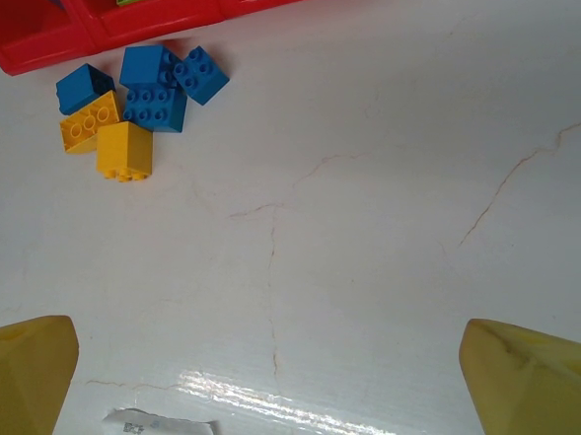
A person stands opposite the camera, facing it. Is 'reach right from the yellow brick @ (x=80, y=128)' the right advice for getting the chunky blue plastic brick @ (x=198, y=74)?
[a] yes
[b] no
[b]
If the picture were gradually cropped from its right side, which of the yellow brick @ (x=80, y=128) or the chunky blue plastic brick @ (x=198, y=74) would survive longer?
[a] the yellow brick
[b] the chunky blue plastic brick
[a]
